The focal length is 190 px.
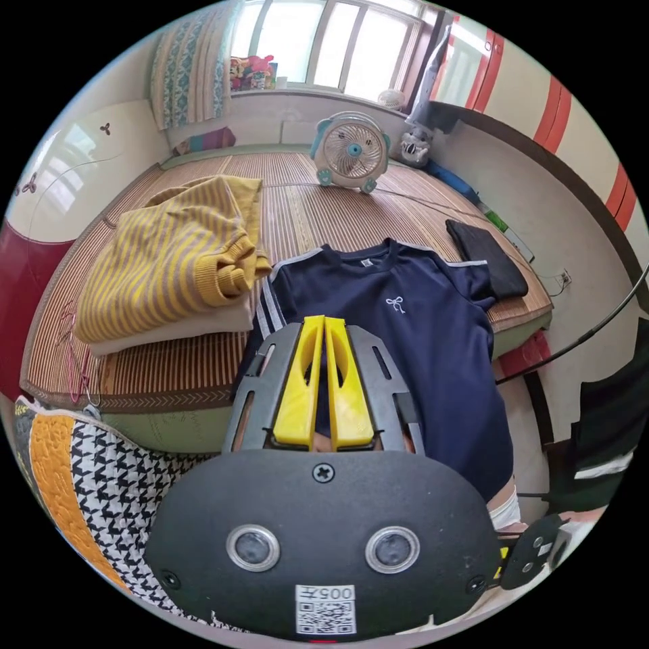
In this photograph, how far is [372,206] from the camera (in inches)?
21.54

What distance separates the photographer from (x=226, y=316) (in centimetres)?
21.0

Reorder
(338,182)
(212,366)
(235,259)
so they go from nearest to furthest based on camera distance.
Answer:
(235,259) < (212,366) < (338,182)

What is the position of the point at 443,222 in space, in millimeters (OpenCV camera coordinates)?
(464, -413, 597)

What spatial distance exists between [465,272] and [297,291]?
0.46 metres

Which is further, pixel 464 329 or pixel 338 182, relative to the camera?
pixel 338 182

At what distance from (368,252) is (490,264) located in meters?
0.42

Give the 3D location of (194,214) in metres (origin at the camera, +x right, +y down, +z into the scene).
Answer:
(-0.192, -0.165, 0.208)

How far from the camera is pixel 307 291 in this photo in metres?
0.32

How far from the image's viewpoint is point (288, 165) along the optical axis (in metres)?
0.68

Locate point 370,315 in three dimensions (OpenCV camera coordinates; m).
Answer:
(0.078, -0.022, 0.327)

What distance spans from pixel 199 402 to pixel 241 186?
1.147 feet

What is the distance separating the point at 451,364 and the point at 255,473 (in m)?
0.35

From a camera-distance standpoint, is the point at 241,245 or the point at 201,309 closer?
the point at 201,309

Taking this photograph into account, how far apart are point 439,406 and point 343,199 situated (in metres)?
0.62

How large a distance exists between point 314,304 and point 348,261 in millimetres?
137

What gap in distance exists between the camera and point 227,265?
184mm

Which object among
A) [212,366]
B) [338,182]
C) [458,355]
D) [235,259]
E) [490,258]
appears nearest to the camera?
[235,259]

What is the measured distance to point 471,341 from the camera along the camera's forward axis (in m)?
0.33

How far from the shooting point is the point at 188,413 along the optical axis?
0.22 metres

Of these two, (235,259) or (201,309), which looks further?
(235,259)

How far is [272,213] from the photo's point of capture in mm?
431

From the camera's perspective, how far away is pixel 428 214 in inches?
23.76
